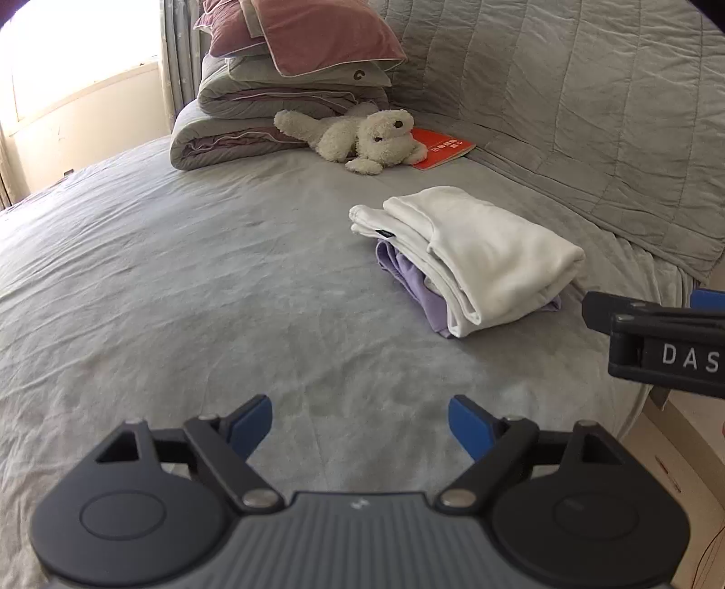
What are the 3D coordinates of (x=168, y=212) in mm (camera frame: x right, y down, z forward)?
(-356, -199, 533)

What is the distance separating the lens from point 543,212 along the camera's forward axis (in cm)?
49.0

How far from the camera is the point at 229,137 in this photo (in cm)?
71.6

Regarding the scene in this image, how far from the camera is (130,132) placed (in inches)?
68.73

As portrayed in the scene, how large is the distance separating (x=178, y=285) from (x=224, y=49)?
0.508 meters

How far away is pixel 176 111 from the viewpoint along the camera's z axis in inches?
69.49

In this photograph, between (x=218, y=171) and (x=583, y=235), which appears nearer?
(x=583, y=235)

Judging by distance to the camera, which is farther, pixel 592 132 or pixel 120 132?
pixel 120 132

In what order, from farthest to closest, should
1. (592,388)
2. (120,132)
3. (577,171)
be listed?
(120,132), (577,171), (592,388)

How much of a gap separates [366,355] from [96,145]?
8.808 ft

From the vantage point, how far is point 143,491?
0.053 meters

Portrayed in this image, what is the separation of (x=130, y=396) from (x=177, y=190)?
533 millimetres

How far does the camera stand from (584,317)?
0.468 feet

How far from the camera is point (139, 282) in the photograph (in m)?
0.383

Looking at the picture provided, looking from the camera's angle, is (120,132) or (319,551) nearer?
(319,551)

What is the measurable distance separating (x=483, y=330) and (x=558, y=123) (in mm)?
515

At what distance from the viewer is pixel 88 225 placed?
1.769ft

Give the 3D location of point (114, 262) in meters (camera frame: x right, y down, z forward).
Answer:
(-0.385, -0.090, 0.423)

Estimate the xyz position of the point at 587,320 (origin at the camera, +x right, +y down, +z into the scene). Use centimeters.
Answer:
(11.2, 0.0, 14.1)

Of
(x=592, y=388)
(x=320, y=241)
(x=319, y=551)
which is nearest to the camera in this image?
(x=319, y=551)

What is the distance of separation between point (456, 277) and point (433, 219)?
11.2 cm

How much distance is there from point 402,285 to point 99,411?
33.8 centimetres

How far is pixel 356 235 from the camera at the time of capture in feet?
1.463
